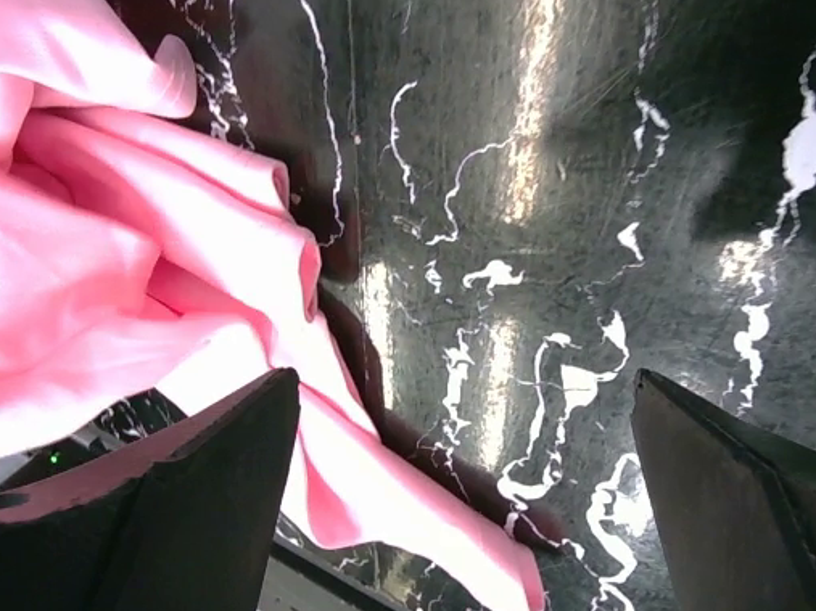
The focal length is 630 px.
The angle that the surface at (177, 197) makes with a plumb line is 78°.
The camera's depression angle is 40°.
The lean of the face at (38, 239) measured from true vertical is 24°.
